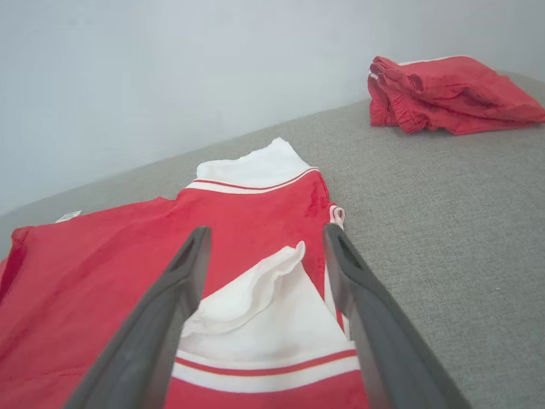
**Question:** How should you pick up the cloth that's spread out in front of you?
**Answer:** Pinch a raised fold and lift gently.

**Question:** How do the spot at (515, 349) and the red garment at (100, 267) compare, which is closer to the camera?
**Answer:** The spot at (515, 349).

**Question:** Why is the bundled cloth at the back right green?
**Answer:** It isn't green; that bundled cloth is red with a bit of white.

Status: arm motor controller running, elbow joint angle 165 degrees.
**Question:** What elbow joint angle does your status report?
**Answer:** The reported elbow joint angle is 165 degrees.

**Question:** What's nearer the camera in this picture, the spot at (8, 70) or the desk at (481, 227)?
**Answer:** The desk at (481, 227).

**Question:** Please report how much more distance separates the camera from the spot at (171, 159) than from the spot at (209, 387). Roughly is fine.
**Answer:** 307 millimetres.

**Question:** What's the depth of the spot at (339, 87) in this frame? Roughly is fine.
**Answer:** 586 millimetres.

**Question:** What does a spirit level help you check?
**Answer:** Whether a surface is level or plumb.

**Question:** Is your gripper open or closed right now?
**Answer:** My gripper is open, with a gap between its two fingers.

